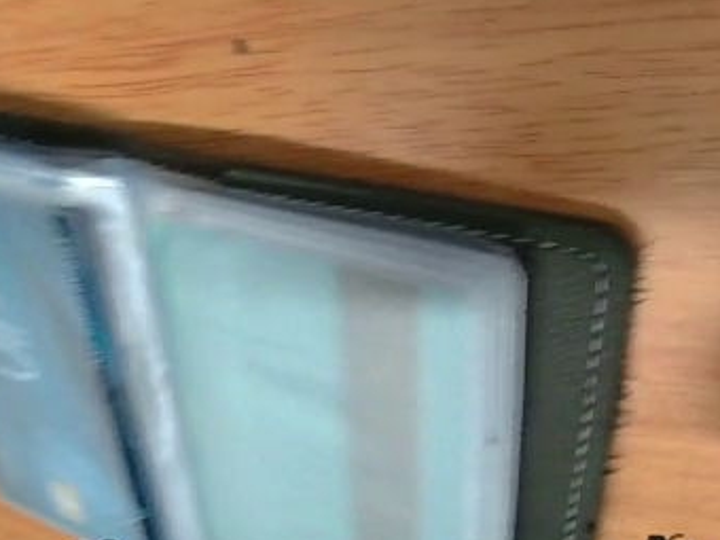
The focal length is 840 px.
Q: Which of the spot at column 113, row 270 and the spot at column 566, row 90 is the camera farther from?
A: The spot at column 113, row 270
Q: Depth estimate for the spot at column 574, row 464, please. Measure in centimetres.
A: Approx. 11.5 centimeters
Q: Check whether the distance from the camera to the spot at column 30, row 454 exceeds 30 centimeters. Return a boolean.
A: False
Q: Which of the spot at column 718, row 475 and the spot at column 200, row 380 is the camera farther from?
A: The spot at column 200, row 380
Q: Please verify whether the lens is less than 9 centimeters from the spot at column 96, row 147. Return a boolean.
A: False
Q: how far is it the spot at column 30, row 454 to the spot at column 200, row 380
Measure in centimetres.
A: Approx. 6.7 centimeters
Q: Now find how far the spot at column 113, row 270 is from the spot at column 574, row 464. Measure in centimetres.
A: Approx. 7.7 centimeters
